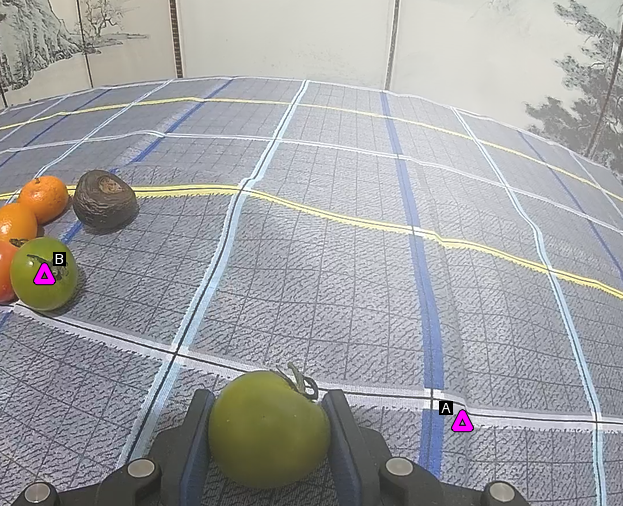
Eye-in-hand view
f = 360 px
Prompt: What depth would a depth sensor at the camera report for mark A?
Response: Mark A sits 11.7 centimeters from the camera.

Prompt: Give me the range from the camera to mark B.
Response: In camera coordinates, mark B has a depth of 12.3 centimeters.

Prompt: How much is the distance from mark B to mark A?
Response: The distance separating mark B and mark A is roughly 18.7 centimeters.

